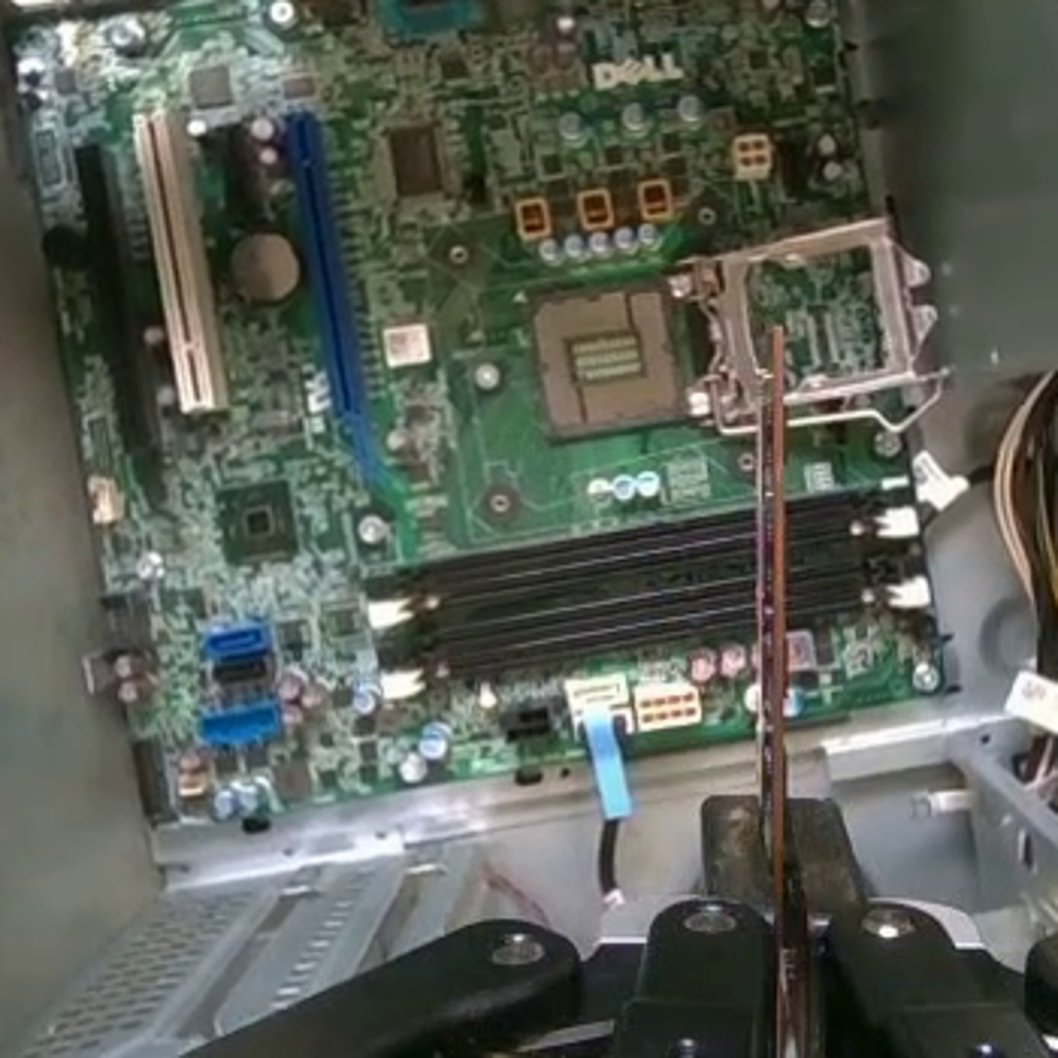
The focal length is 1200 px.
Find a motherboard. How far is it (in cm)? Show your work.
Position in the image: (421, 285)
Opposite edges: (78, 426), (930, 322)
Size in pixels = sqrt((930 - 78)^2 + (426 - 322)^2) = 858 px
Real size ≈ 25.0 cm
Distance from the camera = focal length * real size / size in pixels = 1200 * 25.0 / 858 = 35.0 cm
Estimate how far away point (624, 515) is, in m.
0.36
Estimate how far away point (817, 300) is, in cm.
35.9
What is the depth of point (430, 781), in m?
0.36
